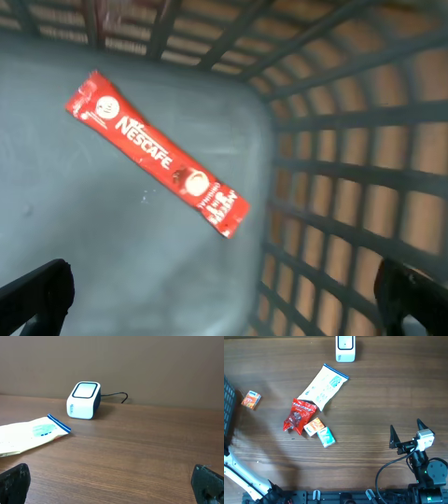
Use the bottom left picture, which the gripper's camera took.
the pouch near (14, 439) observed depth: 39 cm
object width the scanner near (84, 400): 10 cm
